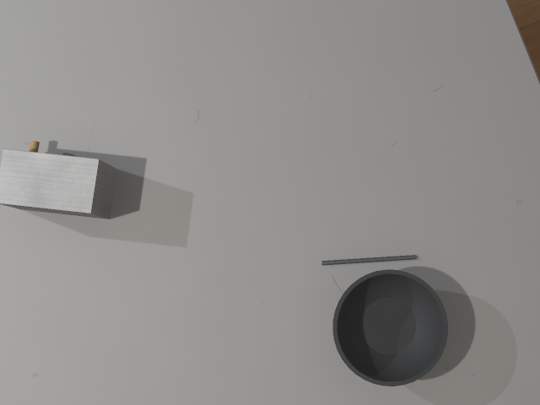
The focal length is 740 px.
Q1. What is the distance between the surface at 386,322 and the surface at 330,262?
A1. 6.0 centimeters

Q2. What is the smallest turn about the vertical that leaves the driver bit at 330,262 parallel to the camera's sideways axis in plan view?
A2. 3°

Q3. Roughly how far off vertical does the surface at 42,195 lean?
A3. 90°

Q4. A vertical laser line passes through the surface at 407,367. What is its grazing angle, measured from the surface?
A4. 31°

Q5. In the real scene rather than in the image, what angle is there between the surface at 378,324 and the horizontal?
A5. 0°

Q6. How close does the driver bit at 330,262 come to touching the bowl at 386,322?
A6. 1.8 centimeters

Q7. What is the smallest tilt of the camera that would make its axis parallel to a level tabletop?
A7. 81°

